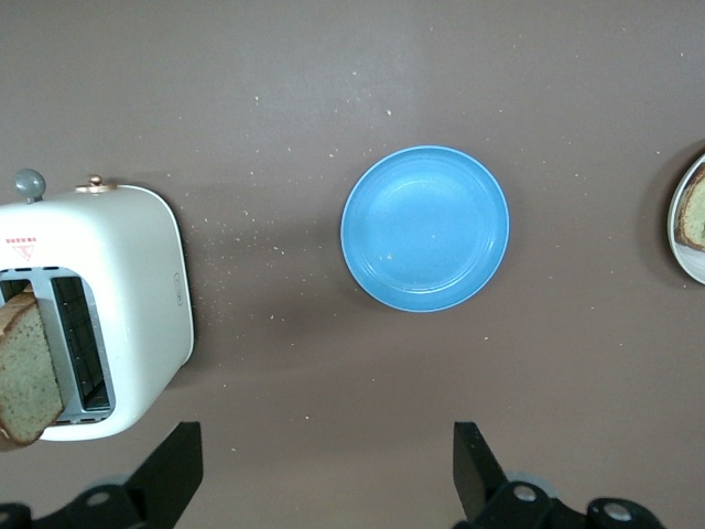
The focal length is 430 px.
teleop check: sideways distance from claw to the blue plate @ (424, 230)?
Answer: The lateral move that lines the hand up with the blue plate @ (424, 230) is 9.2cm to the right.
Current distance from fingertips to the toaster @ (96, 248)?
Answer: The toaster @ (96, 248) is located 28.8cm from the end effector's fingertips.
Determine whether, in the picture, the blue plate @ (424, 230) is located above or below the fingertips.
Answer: In the picture, the blue plate @ (424, 230) is above the fingertips.
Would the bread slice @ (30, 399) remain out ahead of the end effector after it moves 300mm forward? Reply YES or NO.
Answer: NO
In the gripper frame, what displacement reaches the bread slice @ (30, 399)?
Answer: In the end effector's own frame, reaching the bread slice @ (30, 399) takes a move of 25.5cm to the left, 5.9cm down and 17.5cm forward.
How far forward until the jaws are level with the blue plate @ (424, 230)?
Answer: The forward distance from the fingertips along the approach axis to the blue plate @ (424, 230) is 36.2cm.
